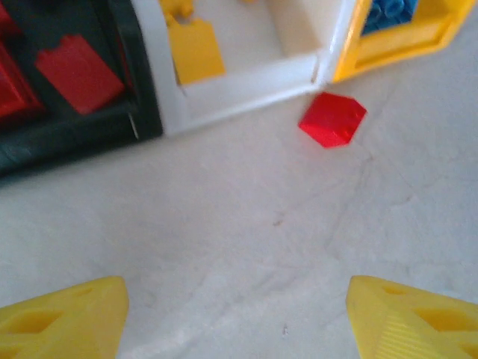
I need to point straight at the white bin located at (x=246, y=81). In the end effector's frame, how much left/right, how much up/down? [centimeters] right 0.7 centimeters and up 4.9 centimeters
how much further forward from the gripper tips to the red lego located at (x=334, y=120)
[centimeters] roughly 14.2 centimeters
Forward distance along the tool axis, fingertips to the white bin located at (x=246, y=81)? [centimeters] roughly 11.2 centimeters
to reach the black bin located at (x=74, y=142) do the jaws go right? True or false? false
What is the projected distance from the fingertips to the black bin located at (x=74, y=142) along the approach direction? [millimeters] roughly 77 millimeters
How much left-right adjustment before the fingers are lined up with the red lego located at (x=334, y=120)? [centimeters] right 7.2 centimeters
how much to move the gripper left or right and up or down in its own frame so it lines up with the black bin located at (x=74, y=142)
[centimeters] left 8.4 centimeters and up 2.4 centimeters
